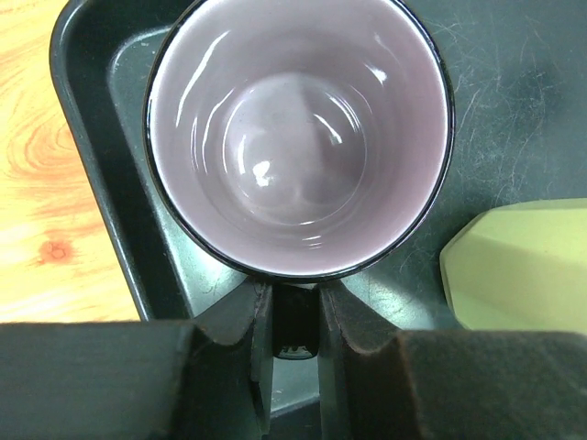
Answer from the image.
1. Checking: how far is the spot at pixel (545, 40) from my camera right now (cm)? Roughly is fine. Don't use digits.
twenty centimetres
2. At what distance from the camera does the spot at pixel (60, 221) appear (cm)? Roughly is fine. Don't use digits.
eighteen centimetres
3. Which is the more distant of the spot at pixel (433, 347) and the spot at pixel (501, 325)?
the spot at pixel (501, 325)
